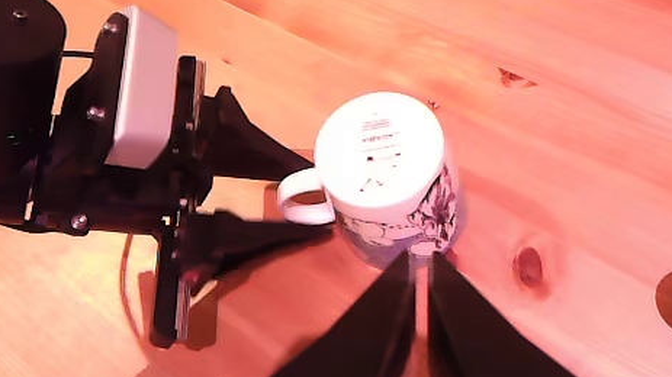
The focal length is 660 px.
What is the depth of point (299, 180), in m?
0.361
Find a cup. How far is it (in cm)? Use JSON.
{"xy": [386, 174], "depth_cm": 34.5}
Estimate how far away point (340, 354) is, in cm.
9.0
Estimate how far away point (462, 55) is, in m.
0.471
